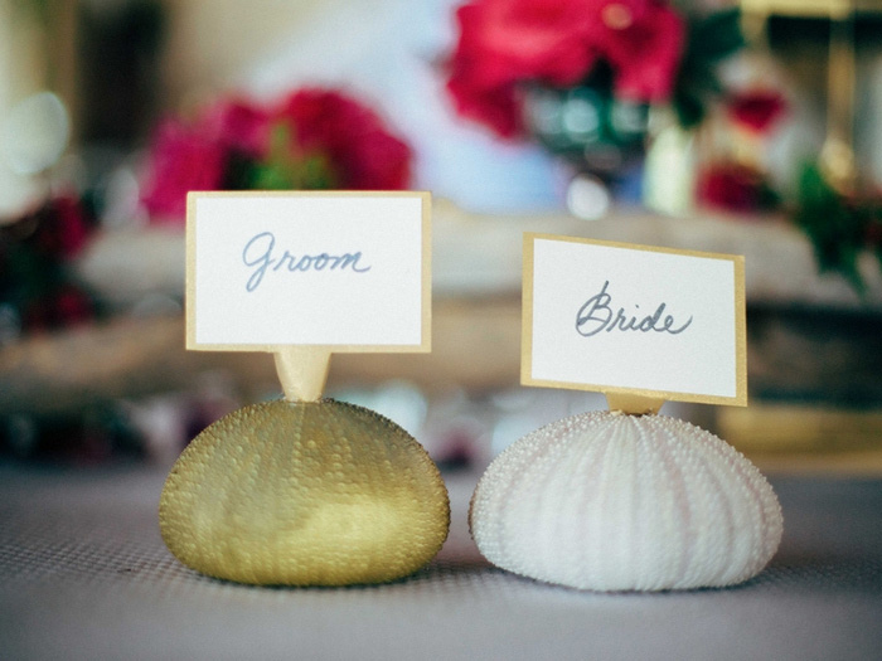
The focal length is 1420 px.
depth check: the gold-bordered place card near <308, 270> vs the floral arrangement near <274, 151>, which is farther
the floral arrangement
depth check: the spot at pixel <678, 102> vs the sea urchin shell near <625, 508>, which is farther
the spot at pixel <678, 102>
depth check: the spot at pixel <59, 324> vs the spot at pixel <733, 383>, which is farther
the spot at pixel <59, 324>
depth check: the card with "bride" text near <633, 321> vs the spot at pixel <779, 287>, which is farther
the spot at pixel <779, 287>
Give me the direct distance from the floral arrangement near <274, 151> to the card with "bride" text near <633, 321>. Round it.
32 cm
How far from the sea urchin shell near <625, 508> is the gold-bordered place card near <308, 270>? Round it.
12 cm
